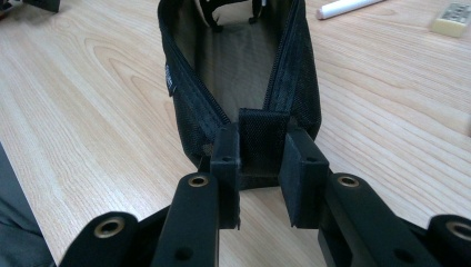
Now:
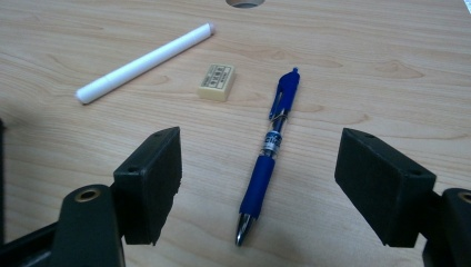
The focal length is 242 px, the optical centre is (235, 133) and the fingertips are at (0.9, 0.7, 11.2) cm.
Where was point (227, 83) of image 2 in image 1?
[470, 20]
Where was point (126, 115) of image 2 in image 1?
[357, 32]
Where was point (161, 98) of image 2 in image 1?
[389, 26]
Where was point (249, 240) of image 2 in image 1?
out of view
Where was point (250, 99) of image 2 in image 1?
out of view
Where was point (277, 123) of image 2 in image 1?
out of view
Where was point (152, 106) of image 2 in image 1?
[381, 30]
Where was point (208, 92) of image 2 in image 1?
[446, 25]
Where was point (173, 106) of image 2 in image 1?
[402, 33]
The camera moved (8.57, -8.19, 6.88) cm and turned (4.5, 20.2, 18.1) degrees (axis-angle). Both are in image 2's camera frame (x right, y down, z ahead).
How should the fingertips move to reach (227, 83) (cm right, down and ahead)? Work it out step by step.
Match in image 1: (470, 20)
Lens distortion: small
Without the rotation = (470, 20) rotated by (-4.5, -20.2, -18.1) degrees = (308, 21)
Shift in x = 308 - 227 = 81 px
Pixels from centre = 308 - 235 = 73 px
Depth = (focal length * move right - pixels from centre * move ahead) / shift = (242 * 8.57 - 73 * 6.88) / 81 = (2073.94 - 502.24) / 81 = 1571.7 / 81 = 19.4 cm
Right of the camera = (x - centre x) * depth / focal length = (227 - 235) * 19.4 / 242 = -0.6 cm
Down from the camera = (y - centre y) * depth / focal length = (83 - 133) * 19.4 / 242 = -4.0 cm
Offset = (right, down, depth) - fingertips = (-0.6, -4.0, 19.4) - (0.9, 0.7, 11.2) = (-1.5, -4.7, 8.2) cm
Between the fingers? no
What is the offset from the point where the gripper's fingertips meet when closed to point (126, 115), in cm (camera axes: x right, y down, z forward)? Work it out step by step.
Match in image 1: (357, 32)
Lens distortion: small
Without the rotation = (357, 32) rotated by (-4.5, -20.2, -18.1) degrees = (233, 44)
Shift in x = 233 - 126 = 107 px
Pixels from centre = 233 - 235 = -2 px
Depth = (focal length * move right - pixels from centre * move ahead) / shift = (242 * 8.57 - (-2) * 6.88) / 107 = (2073.94 - (-13.76)) / 107 = 2087.7 / 107 = 19.5 cm
Right of the camera = (x - centre x) * depth / focal length = (126 - 235) * 19.5 / 242 = -8.8 cm
Down from the camera = (y - centre y) * depth / focal length = (115 - 133) * 19.5 / 242 = -1.5 cm
Offset = (right, down, depth) - fingertips = (-8.8, -1.5, 19.5) - (0.9, 0.7, 11.2) = (-9.7, -2.2, 8.3) cm
Between the fingers? no
